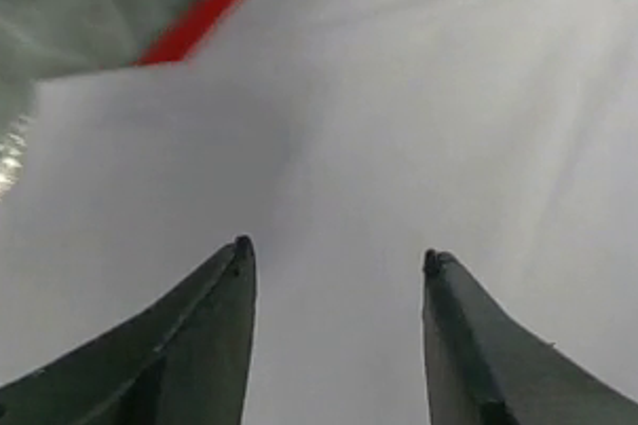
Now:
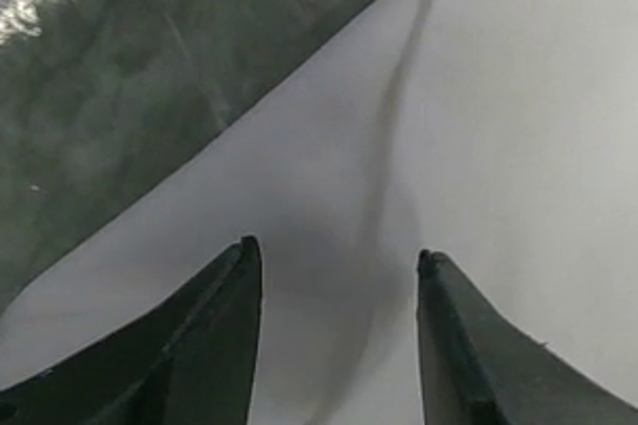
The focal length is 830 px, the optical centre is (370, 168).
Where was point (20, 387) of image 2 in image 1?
on the gripper
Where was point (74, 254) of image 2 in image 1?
out of view
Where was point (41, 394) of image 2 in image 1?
on the gripper
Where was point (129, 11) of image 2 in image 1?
out of view
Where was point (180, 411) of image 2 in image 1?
on the gripper
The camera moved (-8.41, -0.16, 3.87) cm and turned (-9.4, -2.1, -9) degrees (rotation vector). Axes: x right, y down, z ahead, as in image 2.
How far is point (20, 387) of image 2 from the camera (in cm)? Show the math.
Same point in image 1: it moves with the camera, so can't triangulate
Depth by eye ≈ 8.3 cm
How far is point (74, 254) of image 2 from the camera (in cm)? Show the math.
Same point in image 1: out of view, so can't triangulate
Depth by eye ≈ 15.9 cm
